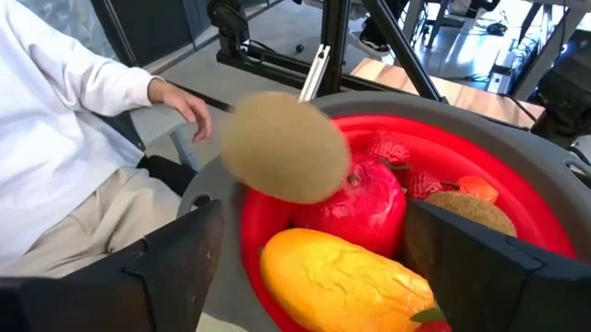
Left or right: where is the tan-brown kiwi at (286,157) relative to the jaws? left
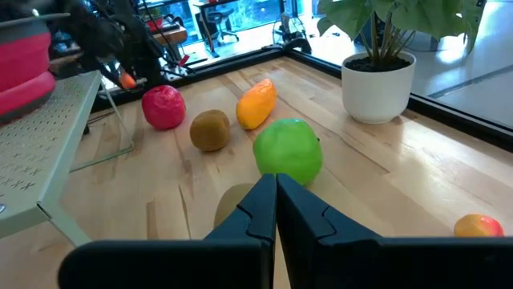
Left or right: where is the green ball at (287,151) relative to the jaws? right
